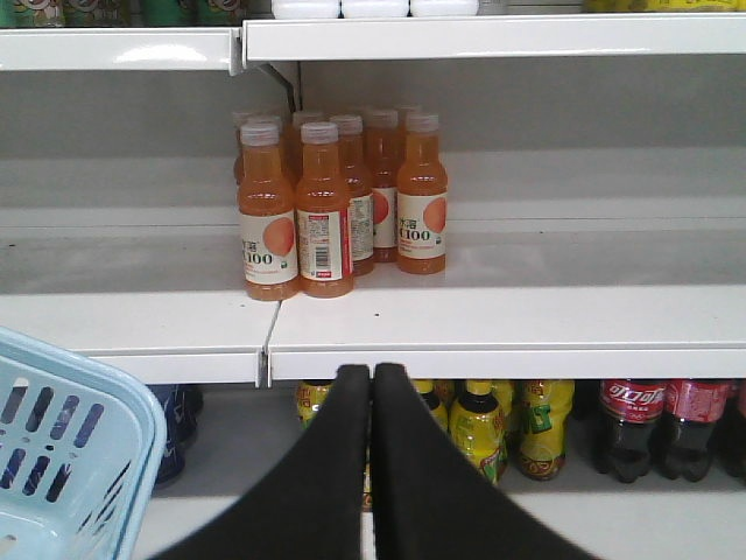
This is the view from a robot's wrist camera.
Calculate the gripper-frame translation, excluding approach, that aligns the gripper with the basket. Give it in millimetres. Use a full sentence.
The end effector points straight at the basket after shifting 193 millimetres left and 174 millimetres down.
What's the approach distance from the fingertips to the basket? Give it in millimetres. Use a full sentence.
The axial distance from the jaws to the basket is 230 millimetres.
